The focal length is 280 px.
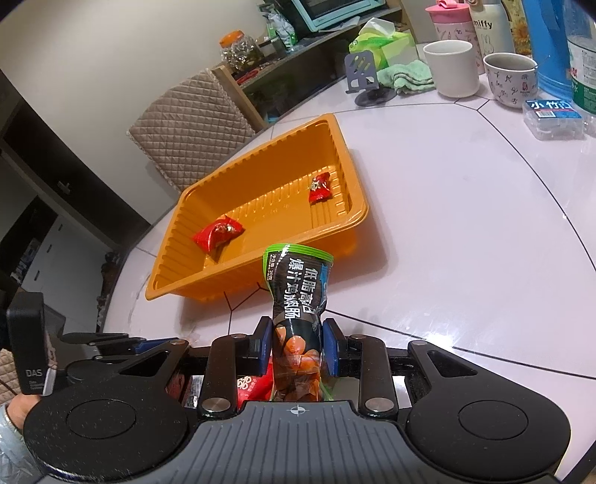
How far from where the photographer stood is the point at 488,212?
0.743 feet

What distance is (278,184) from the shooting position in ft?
1.341

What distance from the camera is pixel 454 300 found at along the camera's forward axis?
205 millimetres

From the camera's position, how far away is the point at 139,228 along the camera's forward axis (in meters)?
2.654

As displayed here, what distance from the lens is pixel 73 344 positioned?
21.0 centimetres

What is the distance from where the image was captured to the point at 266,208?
39.9 cm

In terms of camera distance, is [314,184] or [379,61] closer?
[314,184]

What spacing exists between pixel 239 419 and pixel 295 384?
68 millimetres

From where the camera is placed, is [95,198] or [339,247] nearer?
[339,247]

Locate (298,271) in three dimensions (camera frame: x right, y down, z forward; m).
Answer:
(0.000, 0.007, 0.146)

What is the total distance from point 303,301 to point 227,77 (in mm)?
982

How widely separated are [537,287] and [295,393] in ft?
0.686

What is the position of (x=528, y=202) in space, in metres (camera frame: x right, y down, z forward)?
(0.232, -0.056, 0.205)

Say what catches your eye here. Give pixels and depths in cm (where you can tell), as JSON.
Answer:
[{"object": "folded green cloth", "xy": [408, 76], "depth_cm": 38.6}, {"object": "plain white mug", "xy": [451, 66], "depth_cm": 29.2}, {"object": "patterned cup", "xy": [510, 77]}]

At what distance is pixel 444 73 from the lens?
0.311m

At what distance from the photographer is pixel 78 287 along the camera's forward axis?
1.974 m

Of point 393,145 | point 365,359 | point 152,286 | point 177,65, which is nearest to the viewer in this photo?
point 365,359
